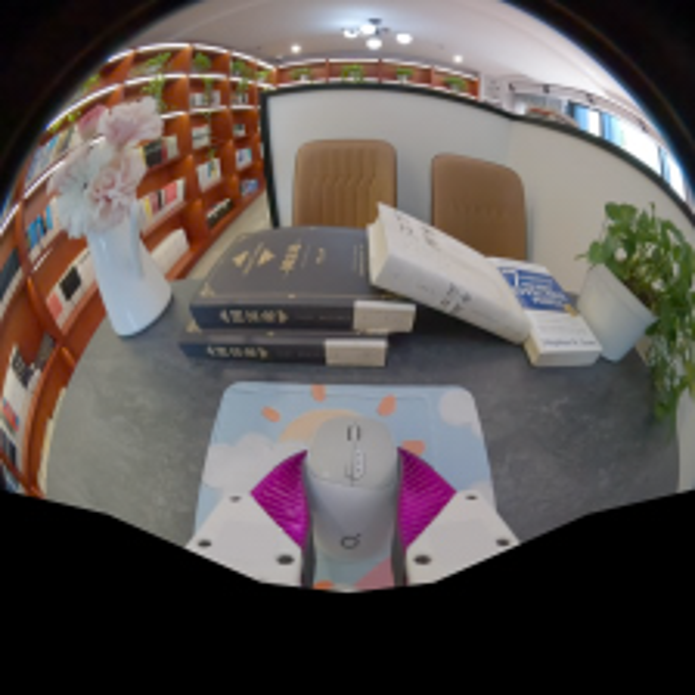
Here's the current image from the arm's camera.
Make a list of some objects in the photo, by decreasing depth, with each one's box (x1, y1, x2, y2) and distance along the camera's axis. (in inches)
brown leather chair: [292, 140, 397, 226], 37.3 in
brown leather chair: [431, 155, 527, 261], 29.6 in
dark gray hardcover book: [189, 226, 416, 335], 11.1 in
white thick book: [490, 258, 602, 366], 10.7 in
dark gray hardcover book: [180, 320, 388, 366], 10.7 in
white thick book: [366, 202, 531, 344], 9.3 in

